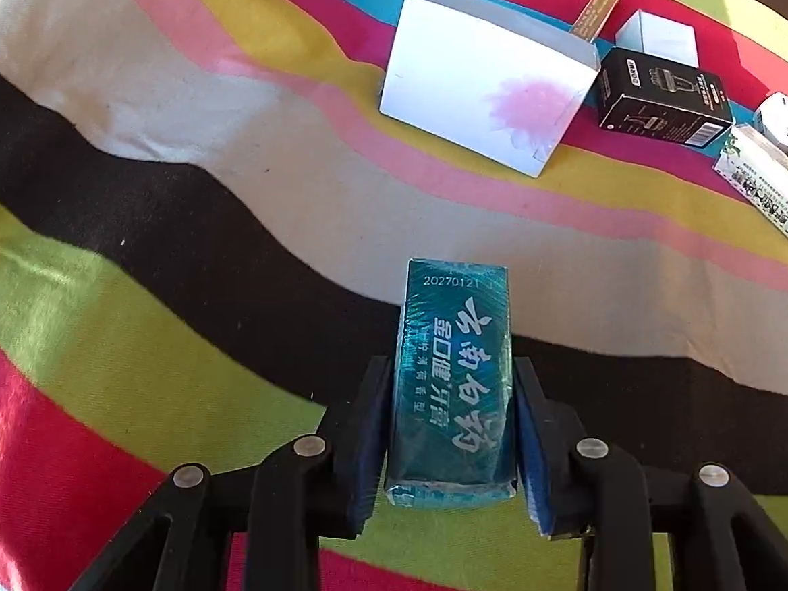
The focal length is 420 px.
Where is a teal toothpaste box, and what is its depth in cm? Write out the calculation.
Pixel: (453, 379)
Edges: (393, 381), (512, 390)
Apparent span = sqrt((512 - 393)**2 + (390 - 381)**2) = 119 px
Physical span ~ 3.0 cm
Depth = focal length * physical span / apparent span = 420 * 3.0 / 119 = 10.6 cm
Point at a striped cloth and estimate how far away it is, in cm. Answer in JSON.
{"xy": [117, 169], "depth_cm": 11.6}
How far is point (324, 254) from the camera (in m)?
0.149
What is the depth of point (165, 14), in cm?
12.8
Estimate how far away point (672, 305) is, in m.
0.150
